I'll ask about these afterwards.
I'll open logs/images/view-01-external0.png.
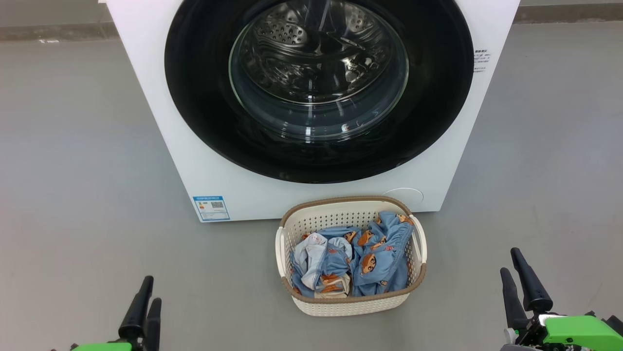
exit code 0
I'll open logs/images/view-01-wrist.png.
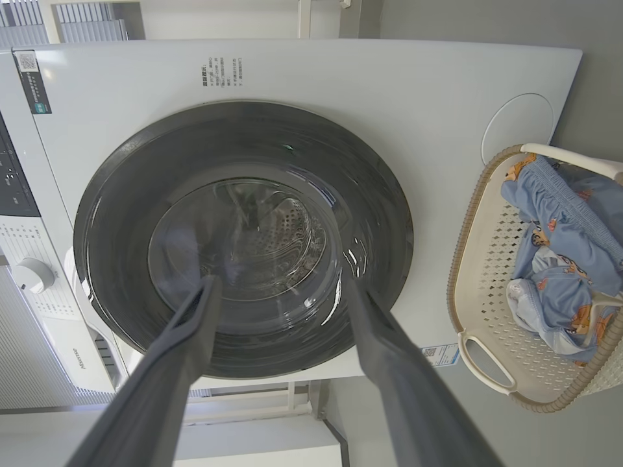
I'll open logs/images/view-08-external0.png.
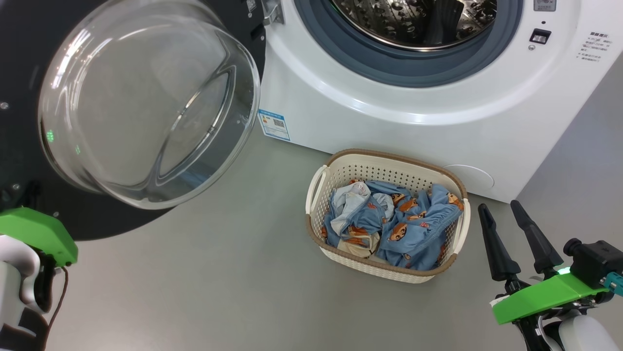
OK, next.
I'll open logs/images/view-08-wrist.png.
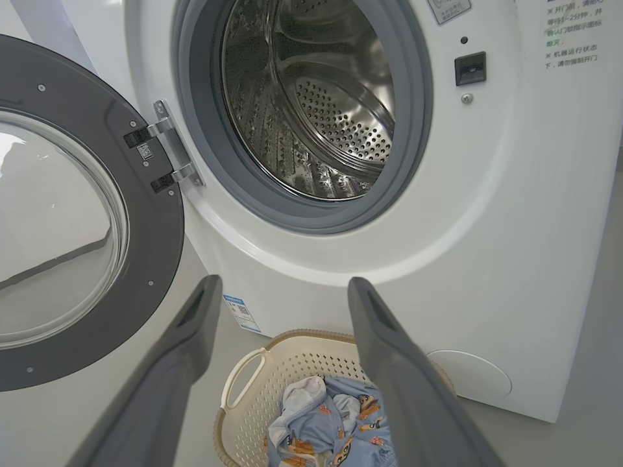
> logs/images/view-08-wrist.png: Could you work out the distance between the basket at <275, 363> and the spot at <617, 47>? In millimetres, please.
Approx. 502 mm
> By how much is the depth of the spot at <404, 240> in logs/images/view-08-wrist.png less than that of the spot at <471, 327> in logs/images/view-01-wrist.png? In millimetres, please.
119 mm
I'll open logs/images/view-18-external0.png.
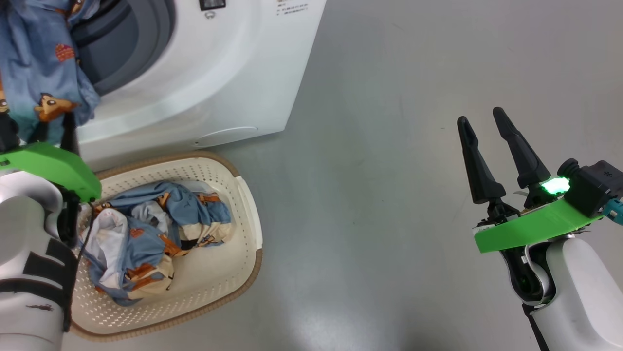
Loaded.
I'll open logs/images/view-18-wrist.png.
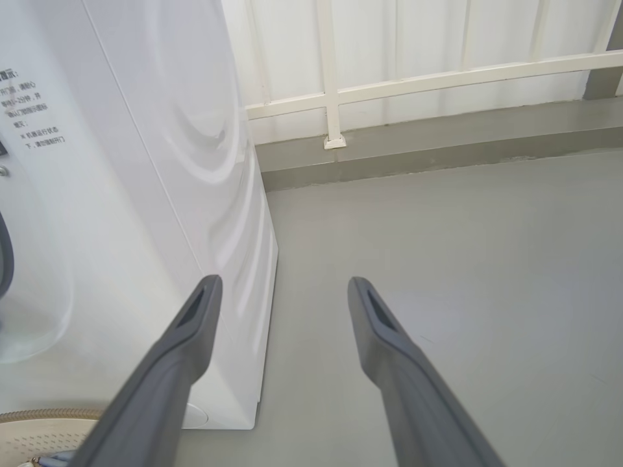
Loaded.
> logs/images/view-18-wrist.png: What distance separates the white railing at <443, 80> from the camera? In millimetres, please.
Approx. 921 mm
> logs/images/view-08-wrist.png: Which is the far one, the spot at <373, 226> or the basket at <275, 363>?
The basket at <275, 363>
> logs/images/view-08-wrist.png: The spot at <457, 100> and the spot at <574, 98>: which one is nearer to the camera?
The spot at <574, 98>
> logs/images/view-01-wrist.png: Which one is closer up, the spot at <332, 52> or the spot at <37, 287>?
The spot at <332, 52>
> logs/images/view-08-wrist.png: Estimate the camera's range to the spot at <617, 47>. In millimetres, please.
Approx. 199 mm
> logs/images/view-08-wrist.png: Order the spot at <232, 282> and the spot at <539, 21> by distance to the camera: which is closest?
The spot at <539, 21>
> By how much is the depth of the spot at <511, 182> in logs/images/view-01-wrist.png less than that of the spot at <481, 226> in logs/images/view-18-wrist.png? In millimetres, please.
389 mm
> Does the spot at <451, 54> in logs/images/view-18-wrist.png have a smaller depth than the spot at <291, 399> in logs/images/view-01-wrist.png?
Yes
